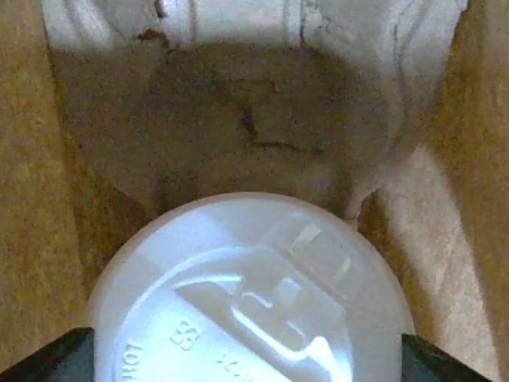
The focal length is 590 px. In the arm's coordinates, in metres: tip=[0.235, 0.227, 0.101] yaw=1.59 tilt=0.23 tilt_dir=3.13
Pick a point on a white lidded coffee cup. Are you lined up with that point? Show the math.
White lidded coffee cup: at (247, 364)
Where the gripper would land: (244, 346)
Offset right in the picture ≈ 0.000 m
Offset up in the picture ≈ 0.002 m
Picture right, in the arm's axes = (cos(yaw), sin(yaw)) = (cos(1.59), sin(1.59)) = (-0.019, 1.000)
Picture up, in the arm's axes = (-sin(yaw), cos(yaw)) = (-1.000, -0.019)
Move = offset right · picture right + offset up · picture up = 0.000 · (-0.019, 1.000) + 0.002 · (-1.000, -0.019) = (-0.002, 0.000) m
Goal = tip + move = (0.235, 0.227) + (-0.002, 0.000) = (0.233, 0.227) m
Distance to move = √((-0.002)² + 0.000²) = 0.002 m
Lined up (within 0.02 m)? 0.002 < 0.02, so yes
